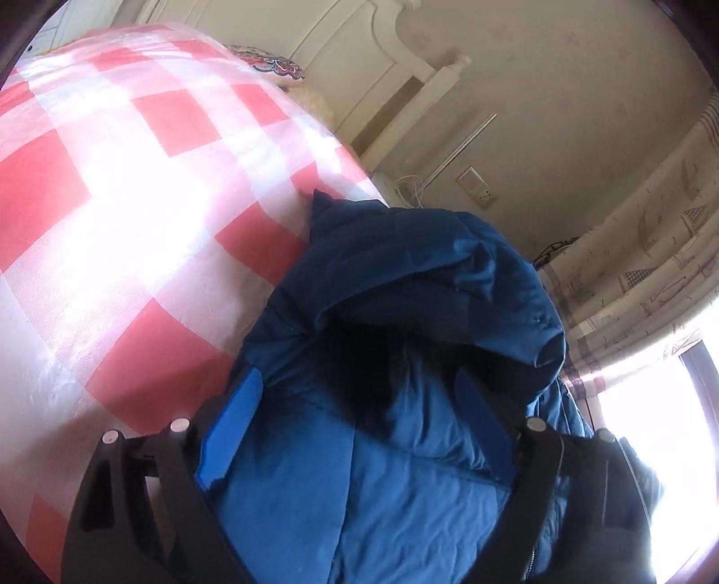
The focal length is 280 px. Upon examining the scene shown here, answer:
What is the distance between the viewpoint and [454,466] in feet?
0.468

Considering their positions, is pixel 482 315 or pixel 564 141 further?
pixel 564 141

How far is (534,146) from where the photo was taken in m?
0.788

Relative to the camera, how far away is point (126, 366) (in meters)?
0.083

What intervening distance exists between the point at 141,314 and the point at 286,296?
74 mm

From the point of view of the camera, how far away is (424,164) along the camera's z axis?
934 mm

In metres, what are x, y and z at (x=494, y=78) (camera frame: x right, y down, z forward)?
(0.481, -0.773, 0.668)

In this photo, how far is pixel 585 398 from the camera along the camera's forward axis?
1.724ft

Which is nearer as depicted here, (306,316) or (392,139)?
(306,316)

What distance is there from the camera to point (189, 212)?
0.130 m

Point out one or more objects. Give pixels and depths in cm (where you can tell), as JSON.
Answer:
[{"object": "blue quilted jacket", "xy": [405, 472], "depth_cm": 12.2}, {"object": "red-and-white checked bed cover", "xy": [113, 202]}, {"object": "folded hump", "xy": [427, 292], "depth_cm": 10.9}]

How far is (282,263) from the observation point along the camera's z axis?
0.586 feet

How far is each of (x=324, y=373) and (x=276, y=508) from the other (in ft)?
0.216

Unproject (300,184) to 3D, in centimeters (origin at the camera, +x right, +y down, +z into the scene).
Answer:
(-5.5, -10.6, 24.4)

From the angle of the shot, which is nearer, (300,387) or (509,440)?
(509,440)

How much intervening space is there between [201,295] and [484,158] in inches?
41.83

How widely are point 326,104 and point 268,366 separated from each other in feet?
3.137

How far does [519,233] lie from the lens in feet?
3.363
